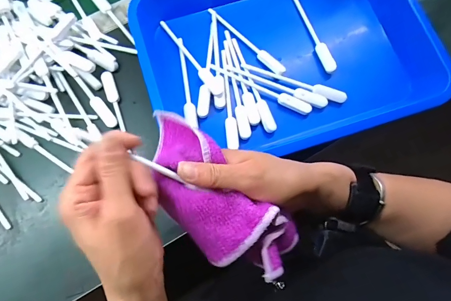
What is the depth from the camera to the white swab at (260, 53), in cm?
41.8
